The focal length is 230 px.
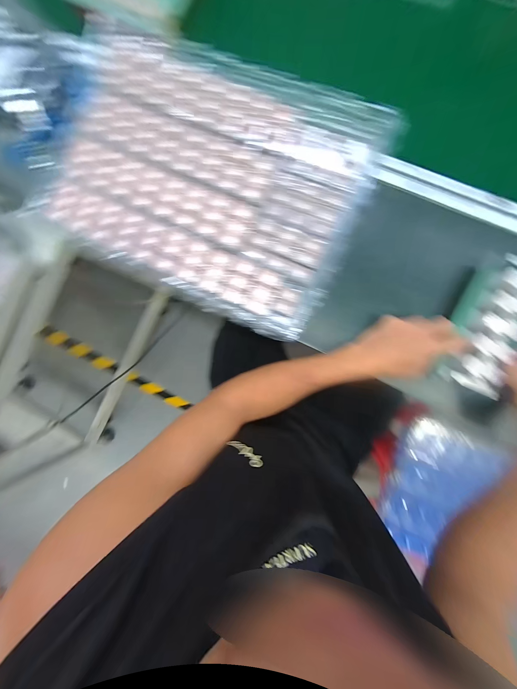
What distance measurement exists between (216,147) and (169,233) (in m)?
0.157

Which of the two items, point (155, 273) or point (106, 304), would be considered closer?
point (155, 273)

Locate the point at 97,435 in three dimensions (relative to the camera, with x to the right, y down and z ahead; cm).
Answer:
(-78.9, 44.7, 111.5)

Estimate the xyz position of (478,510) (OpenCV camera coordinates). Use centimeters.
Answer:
(31.7, 23.9, 32.9)

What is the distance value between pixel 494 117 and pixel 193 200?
0.822 meters

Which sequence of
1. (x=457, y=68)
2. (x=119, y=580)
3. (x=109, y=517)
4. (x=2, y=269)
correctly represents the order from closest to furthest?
(x=119, y=580), (x=109, y=517), (x=2, y=269), (x=457, y=68)

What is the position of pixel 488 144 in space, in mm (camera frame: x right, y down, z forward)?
(605, -527, 600)

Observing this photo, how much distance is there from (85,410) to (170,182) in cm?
112.7

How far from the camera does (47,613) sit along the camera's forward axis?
0.416 ft

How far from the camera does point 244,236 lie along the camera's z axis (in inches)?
14.94

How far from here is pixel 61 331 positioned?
3.808 feet

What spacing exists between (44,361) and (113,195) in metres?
1.208

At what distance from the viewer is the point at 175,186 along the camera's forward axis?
38.5 cm

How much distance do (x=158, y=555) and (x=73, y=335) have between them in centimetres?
137.7

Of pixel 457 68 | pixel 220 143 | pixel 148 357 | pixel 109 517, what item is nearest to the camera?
pixel 109 517

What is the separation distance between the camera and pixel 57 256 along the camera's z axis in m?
0.556

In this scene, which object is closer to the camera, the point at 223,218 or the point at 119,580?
the point at 119,580

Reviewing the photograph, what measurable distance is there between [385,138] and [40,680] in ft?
1.993

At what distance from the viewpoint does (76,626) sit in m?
0.124

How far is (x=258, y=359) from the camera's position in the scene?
0.560 meters

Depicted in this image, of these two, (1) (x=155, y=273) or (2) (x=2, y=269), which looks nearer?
(1) (x=155, y=273)

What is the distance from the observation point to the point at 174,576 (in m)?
0.152

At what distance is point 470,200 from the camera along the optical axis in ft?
1.254
